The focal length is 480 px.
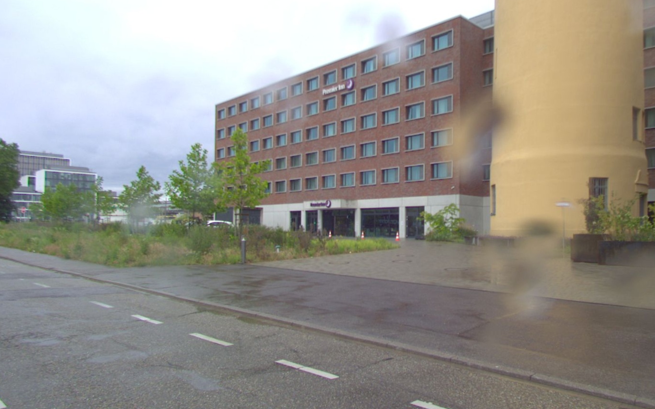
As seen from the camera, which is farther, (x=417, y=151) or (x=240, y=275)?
(x=417, y=151)

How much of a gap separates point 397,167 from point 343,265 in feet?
111

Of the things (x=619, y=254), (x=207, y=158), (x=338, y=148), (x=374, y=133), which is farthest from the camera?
(x=338, y=148)

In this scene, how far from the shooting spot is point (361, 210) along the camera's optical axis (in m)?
52.2

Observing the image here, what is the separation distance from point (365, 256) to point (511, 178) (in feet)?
42.1

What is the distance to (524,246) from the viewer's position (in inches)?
945

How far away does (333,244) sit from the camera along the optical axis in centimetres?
2135

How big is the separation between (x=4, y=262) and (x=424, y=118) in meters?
36.4

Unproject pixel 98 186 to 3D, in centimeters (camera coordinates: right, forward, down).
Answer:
(-2065, 4556, -152)

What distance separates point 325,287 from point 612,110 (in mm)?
21550

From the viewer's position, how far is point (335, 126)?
5560cm

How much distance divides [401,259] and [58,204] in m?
47.5

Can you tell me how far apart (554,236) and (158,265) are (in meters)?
19.1

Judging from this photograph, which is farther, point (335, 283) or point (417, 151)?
point (417, 151)

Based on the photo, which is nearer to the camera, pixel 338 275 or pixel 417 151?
pixel 338 275

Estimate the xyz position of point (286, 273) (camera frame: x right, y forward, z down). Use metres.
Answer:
(-1.13, 13.50, 1.90)

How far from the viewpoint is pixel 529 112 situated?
26.1 metres

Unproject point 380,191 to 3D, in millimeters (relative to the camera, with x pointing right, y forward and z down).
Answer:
(5641, 49811, -1374)

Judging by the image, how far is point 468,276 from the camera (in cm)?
1226

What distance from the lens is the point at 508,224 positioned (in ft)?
88.6

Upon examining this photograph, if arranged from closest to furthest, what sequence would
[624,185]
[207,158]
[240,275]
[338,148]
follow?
[240,275], [624,185], [207,158], [338,148]

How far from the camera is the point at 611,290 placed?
9.68m

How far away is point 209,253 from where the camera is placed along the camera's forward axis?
19131mm
